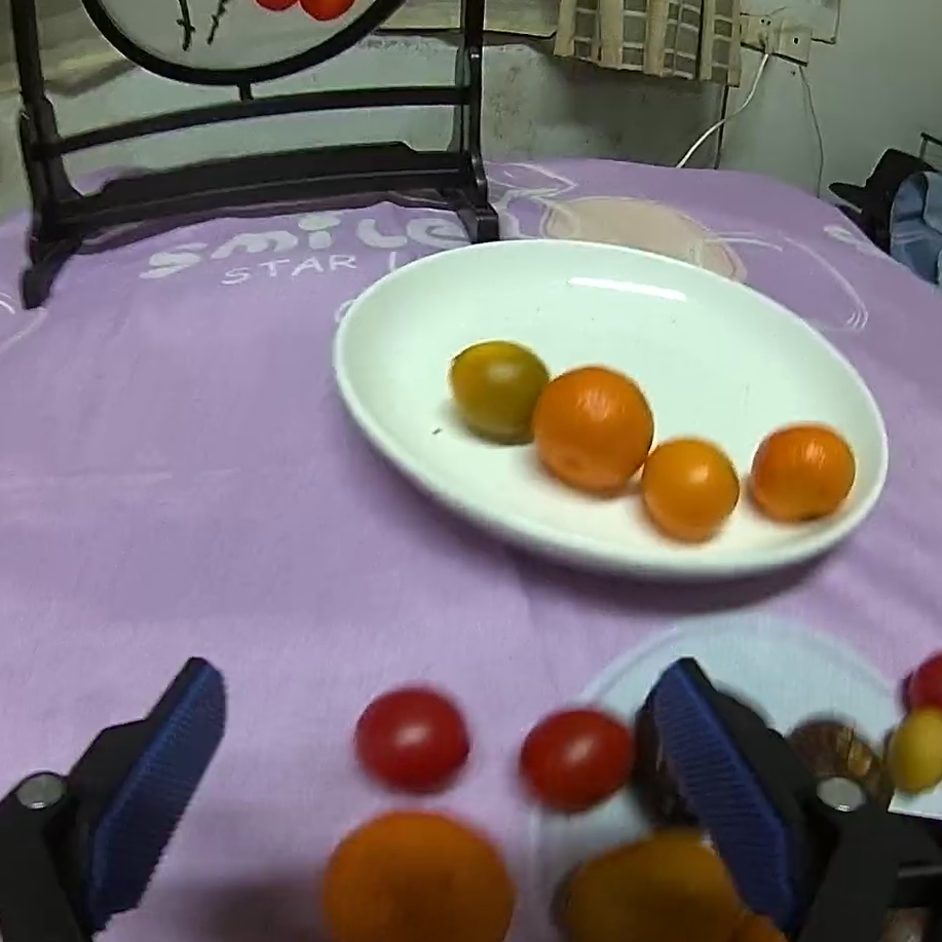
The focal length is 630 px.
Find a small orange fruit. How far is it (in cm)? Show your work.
Pixel: (595, 427)
Edge pixels: (536, 403), (647, 452)
Span in the image = √((647 - 536)² + (452 - 403)²) = 121 px
True span ≈ 4.4 cm
Distance = focal length × true span / span in the image = 630 × 4.4 / 121 = 22.9 cm
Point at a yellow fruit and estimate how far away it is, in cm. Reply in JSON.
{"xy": [657, 909], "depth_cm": 11.0}
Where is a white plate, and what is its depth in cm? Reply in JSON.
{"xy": [726, 367], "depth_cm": 31.4}
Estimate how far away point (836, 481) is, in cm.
20.2
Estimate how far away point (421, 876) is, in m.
0.116
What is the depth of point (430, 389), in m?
0.282
